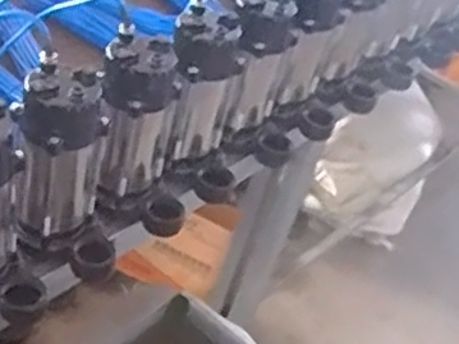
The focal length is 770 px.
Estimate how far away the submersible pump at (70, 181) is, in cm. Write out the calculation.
Opposite edges: (66, 66), (79, 280)
True size ≈ 25.9 cm
Apparent size = √((79 − 66)² + (280 − 66)²) = 214 px
Depth = focal length × true size / apparent size = 770 × 25.9 / 214 = 93.2 cm
